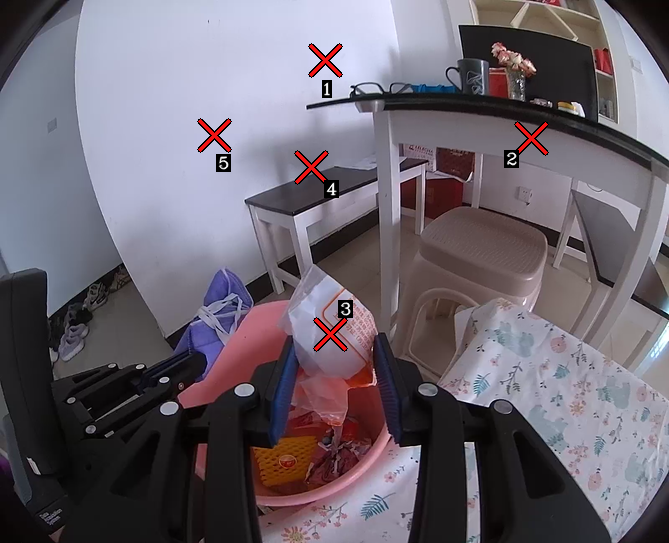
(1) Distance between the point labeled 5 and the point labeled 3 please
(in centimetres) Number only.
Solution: 90.5
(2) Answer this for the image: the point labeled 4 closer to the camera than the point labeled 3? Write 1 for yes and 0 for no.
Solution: 0
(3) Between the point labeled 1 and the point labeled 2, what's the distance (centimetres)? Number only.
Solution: 105.6
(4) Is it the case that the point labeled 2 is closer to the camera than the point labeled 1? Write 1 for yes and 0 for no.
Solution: 1
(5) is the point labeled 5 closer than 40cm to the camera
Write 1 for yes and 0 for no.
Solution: 0
